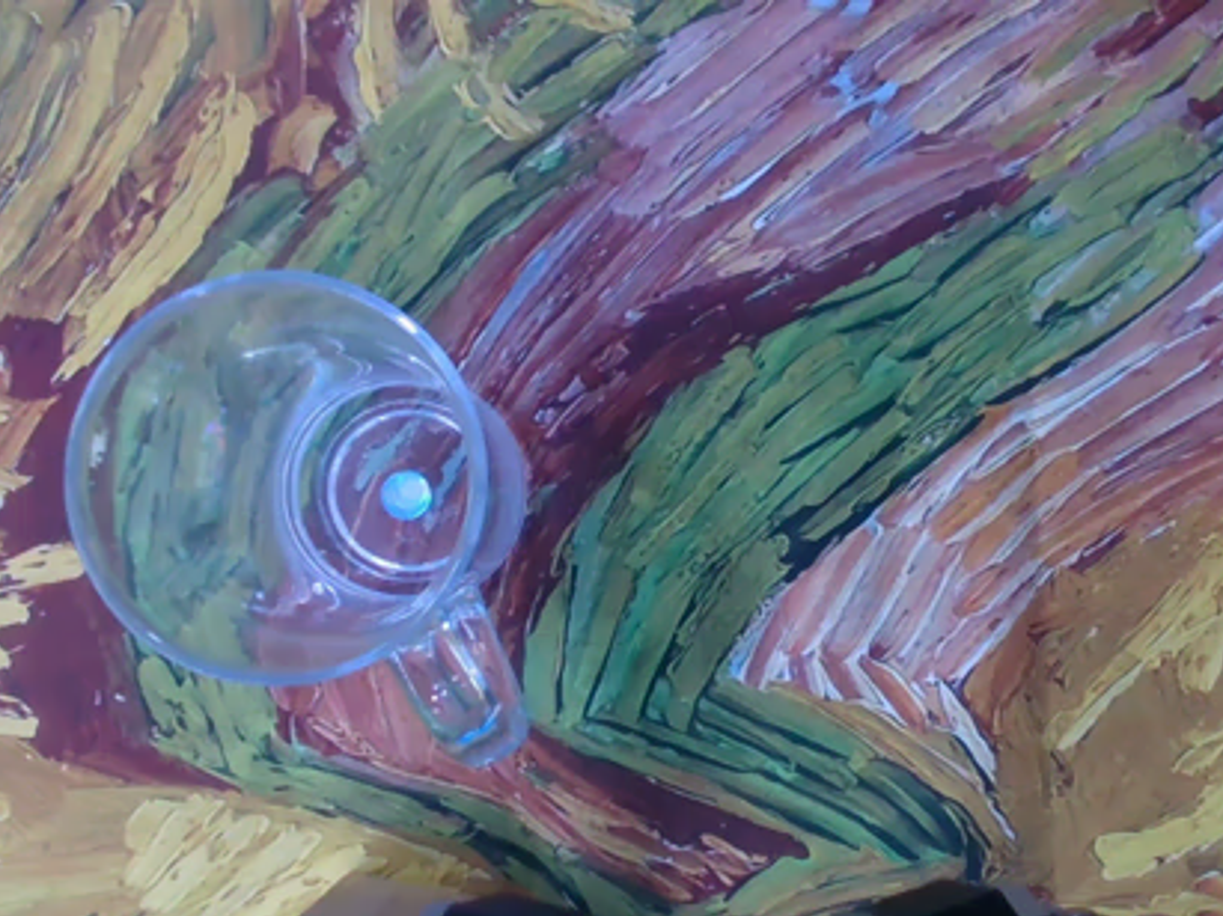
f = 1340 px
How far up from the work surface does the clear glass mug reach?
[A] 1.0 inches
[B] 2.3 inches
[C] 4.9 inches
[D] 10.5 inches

A

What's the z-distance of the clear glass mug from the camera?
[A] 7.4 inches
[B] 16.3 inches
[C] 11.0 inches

B

